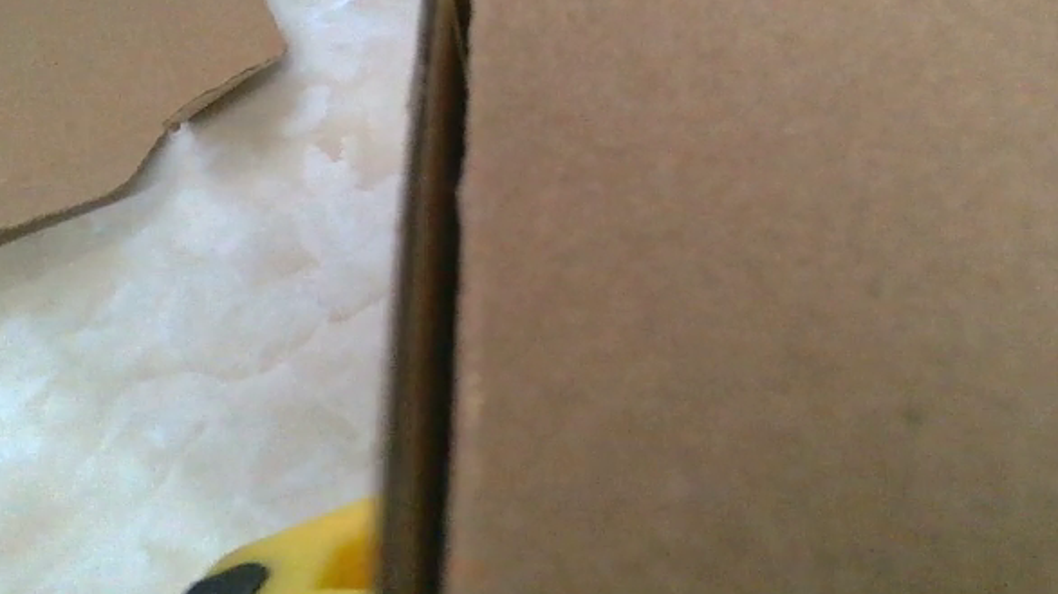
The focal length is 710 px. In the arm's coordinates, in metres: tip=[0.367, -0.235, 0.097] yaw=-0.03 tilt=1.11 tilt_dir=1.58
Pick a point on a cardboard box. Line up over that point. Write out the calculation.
Cardboard box: pixel (96, 38)
Spot straight below the gripper: (521, 492)
Gap right in the picture ≈ -0.185 m
Gap up in the picture ≈ 0.213 m
Picture right, in the arm's axes = (cos(yaw), sin(yaw)) = (cos(-0.03), sin(-0.03)) = (1.000, -0.030)
Picture up, in the arm's axes = (-sin(yaw), cos(yaw)) = (0.030, 1.000)
Move = gap right × picture right + gap up × picture up = -0.185 × (1.000, -0.030) + 0.213 × (0.030, 1.000) = (-0.179, 0.219) m
Goal = tip + move = (0.367, -0.235) + (-0.179, 0.219) = (0.188, -0.016) m
Length of the move = √((-0.179)² + 0.219²) = 0.283 m
Lined up before moving (within 0.02 m)? 0.283 ≥ 0.02, so no
